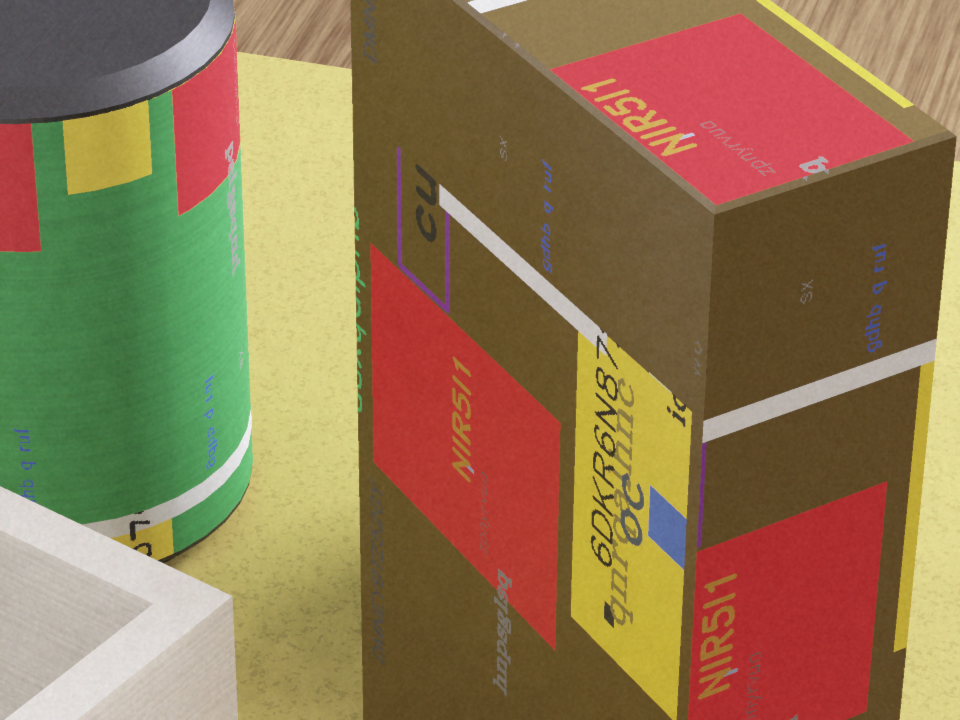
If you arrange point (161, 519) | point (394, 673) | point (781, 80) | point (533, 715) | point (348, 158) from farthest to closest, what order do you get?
point (348, 158) → point (161, 519) → point (394, 673) → point (533, 715) → point (781, 80)

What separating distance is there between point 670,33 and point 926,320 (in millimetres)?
55

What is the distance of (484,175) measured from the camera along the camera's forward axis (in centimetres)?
50.6

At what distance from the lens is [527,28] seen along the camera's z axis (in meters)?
0.490

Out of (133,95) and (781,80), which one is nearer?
(781,80)

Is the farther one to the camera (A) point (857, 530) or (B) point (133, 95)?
(B) point (133, 95)

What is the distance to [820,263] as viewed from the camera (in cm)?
46.6

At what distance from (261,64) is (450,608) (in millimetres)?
287

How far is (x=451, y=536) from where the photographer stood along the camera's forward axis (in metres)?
0.554

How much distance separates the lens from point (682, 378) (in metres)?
0.471

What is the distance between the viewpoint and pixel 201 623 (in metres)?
0.457

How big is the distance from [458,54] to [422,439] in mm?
77

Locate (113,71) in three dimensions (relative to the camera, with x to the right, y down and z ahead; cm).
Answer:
(-6.4, -5.0, 59.8)

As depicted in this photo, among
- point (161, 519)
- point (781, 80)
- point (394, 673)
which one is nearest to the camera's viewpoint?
point (781, 80)

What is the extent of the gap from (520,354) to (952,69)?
63.60 inches

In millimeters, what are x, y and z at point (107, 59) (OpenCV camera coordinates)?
(-65, -53, 602)

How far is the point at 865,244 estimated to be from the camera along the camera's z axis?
469 millimetres

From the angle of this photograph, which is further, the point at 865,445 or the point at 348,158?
the point at 348,158

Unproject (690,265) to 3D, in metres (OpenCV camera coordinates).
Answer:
(0.028, -0.013, 0.460)

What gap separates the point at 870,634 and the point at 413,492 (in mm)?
88

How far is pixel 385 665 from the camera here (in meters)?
0.594

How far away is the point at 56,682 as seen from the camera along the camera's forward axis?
446 mm
